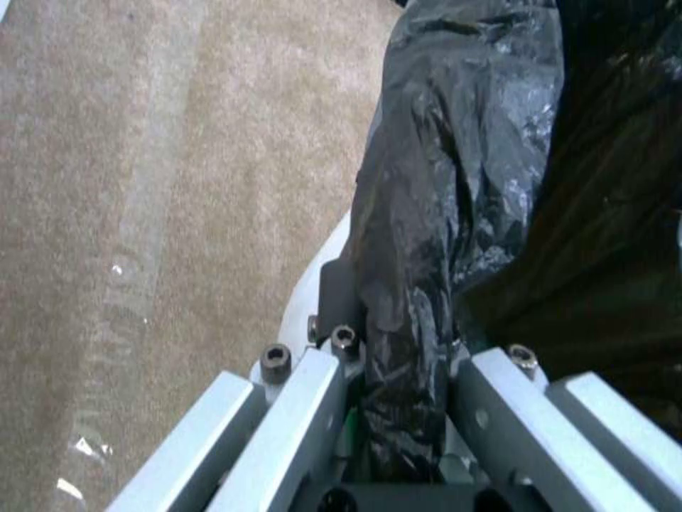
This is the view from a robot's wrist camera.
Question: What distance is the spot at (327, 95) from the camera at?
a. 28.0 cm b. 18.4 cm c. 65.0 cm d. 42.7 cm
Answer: c

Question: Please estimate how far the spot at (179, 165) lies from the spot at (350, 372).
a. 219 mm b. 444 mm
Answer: b

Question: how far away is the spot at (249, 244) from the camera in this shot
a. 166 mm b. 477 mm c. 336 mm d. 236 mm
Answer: b

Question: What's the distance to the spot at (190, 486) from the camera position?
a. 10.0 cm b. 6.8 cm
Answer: b

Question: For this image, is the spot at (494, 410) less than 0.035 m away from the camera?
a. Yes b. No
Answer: b

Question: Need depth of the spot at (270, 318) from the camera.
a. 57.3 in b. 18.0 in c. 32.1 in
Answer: b

